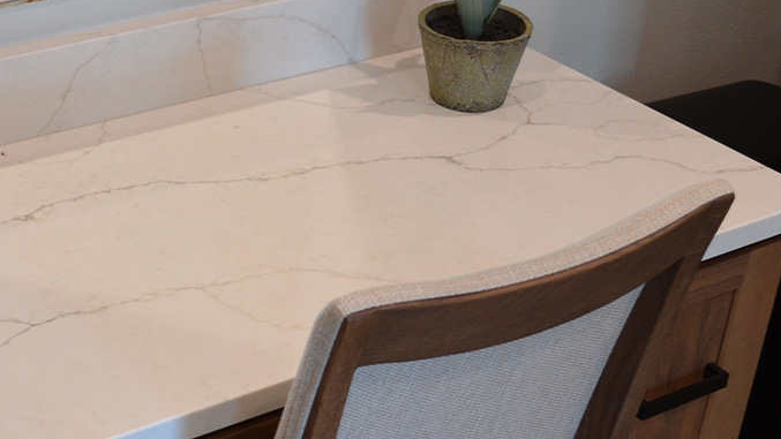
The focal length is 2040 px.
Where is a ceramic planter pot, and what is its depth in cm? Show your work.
Position in the image: (471, 58)
Edges: (426, 67), (525, 46)
Span in the image = sqrt((525 - 426)^2 + (67 - 46)^2) = 101 px
Physical span ≈ 12.2 cm
Distance = focal length * physical span / span in the image = 2040 * 12.2 / 101 = 246.4 cm
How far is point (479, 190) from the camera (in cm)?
230.6
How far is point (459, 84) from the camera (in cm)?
245.0
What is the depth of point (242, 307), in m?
2.076
